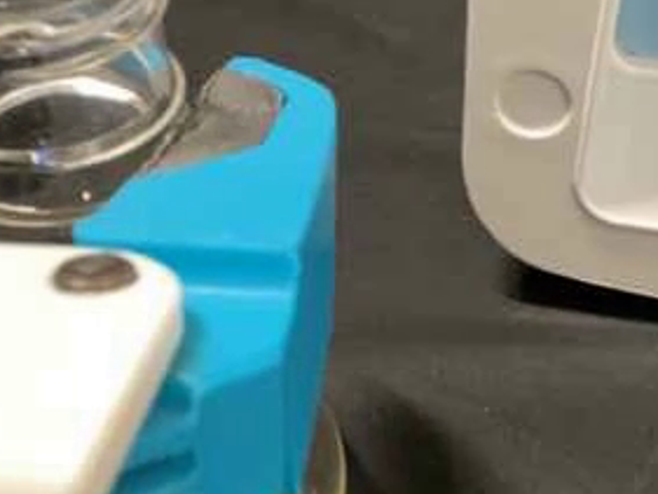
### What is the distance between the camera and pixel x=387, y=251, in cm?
30.4 cm from the camera.

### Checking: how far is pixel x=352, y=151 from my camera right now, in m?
0.344 m, roughly.

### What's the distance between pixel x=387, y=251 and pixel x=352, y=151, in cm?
5.3 cm

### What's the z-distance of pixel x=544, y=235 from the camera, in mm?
266 mm or so.

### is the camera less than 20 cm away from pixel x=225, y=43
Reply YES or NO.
NO

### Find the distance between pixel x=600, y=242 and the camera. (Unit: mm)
Somewhere near 263 mm.

